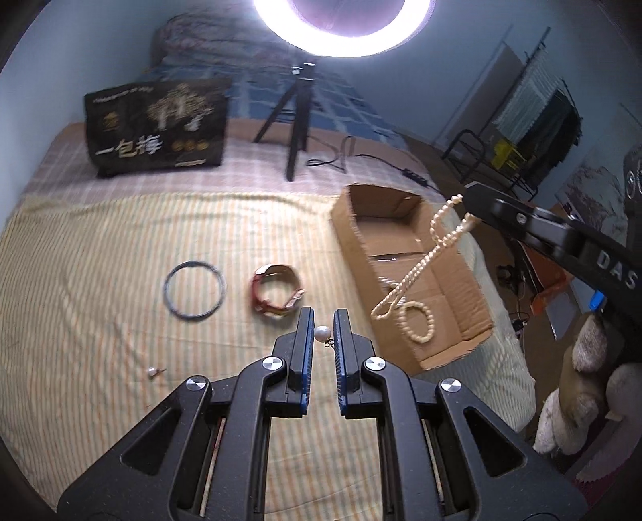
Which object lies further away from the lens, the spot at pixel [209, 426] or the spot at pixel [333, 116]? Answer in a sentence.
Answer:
It would be the spot at pixel [333, 116].
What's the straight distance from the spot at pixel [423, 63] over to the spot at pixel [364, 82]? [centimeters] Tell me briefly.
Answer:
Roughly 51cm.
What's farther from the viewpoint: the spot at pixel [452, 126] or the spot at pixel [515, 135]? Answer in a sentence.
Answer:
That would be the spot at pixel [452, 126].
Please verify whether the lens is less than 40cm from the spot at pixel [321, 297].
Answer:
Yes
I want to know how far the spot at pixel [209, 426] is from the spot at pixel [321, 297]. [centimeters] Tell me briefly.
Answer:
Straight line: 24cm.
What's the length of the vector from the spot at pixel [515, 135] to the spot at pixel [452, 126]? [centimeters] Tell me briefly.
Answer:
About 62cm.
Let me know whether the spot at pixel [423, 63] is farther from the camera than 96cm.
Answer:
Yes
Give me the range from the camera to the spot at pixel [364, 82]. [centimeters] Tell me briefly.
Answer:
Approximately 144cm.
